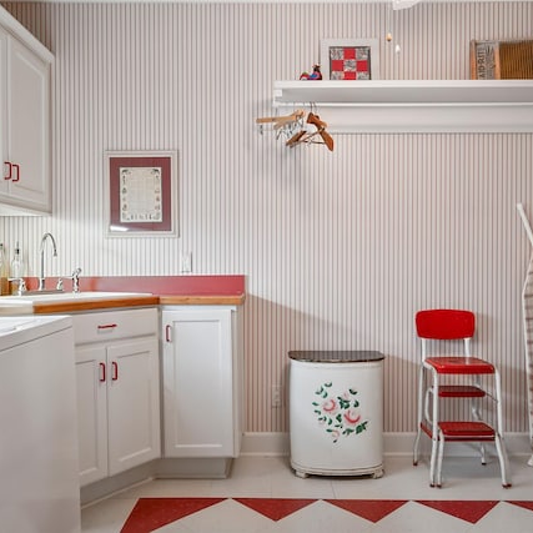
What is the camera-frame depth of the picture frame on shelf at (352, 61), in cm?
298.8
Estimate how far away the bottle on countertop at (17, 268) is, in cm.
295.1
